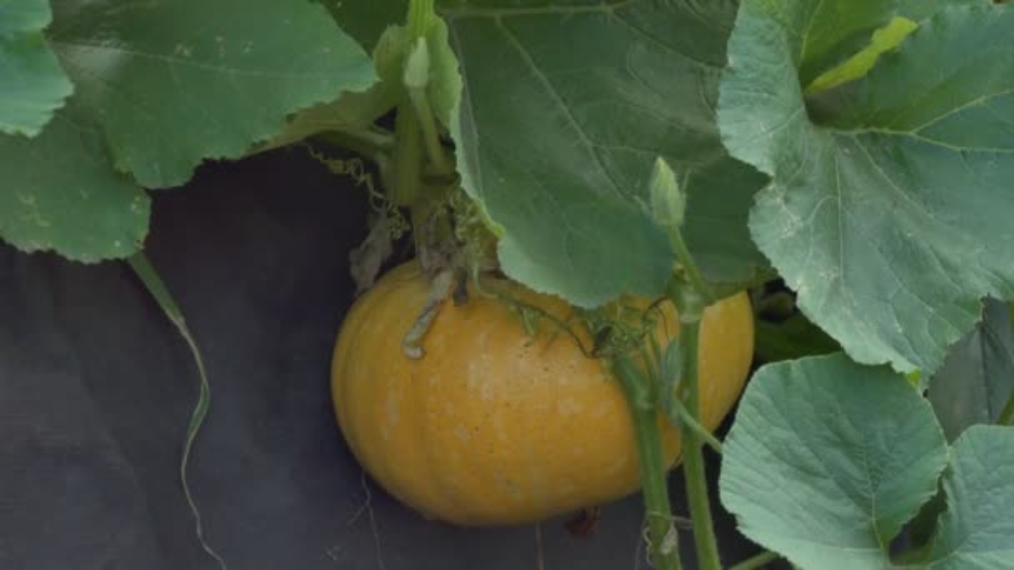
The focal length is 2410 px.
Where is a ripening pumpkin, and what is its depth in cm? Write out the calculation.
Position in the image: (502, 404)
Opposite edges: (336, 404), (729, 404)
Apparent size = 729 - 336 = 393 px
Real size: about 25.0 cm
Distance = focal length * real size / apparent size = 2410 * 25.0 / 393 = 153.3 cm
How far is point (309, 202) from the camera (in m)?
1.629
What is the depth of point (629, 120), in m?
1.523
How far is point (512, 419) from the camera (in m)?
1.513
